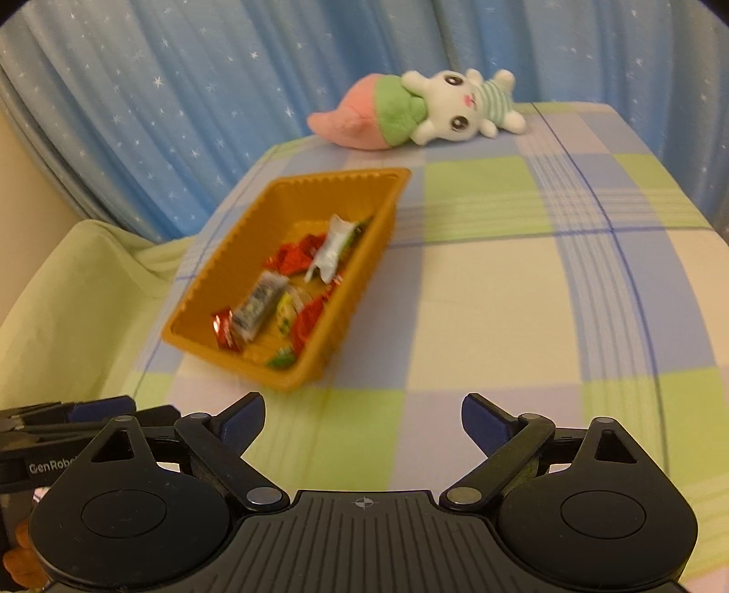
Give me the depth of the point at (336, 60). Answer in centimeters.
The distance from the camera to the point at (336, 60) is 61.5cm.
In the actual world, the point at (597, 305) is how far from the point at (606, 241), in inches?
Measured in 3D, the distance from the point at (597, 305) to the point at (606, 241) is 3.5in.
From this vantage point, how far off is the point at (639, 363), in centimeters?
From the viewpoint of this photo, the point at (639, 363) is 21.2cm away.
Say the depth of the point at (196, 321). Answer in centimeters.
From the lens, the point at (196, 321) is about 36.6cm away.
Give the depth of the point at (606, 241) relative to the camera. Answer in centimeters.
The z-distance from the camera to the point at (606, 241) is 28.9cm.
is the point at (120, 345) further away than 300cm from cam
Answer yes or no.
no
